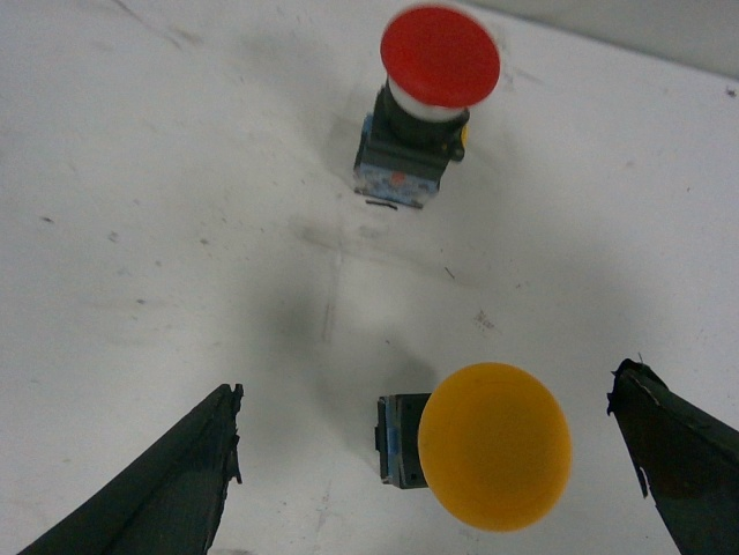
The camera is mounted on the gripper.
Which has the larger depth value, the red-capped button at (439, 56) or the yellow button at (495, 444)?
The red-capped button

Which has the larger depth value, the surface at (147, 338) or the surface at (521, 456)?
The surface at (147, 338)

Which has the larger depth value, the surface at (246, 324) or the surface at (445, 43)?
The surface at (246, 324)

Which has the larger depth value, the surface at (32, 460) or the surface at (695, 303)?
The surface at (695, 303)

